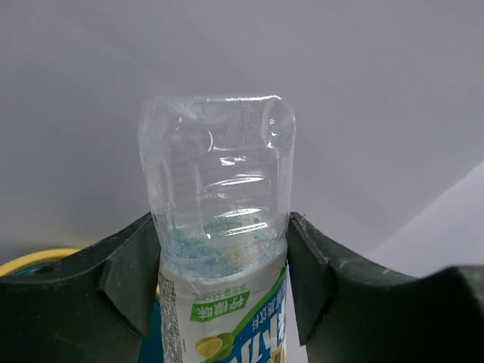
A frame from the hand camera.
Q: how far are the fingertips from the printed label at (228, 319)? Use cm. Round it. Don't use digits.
five centimetres
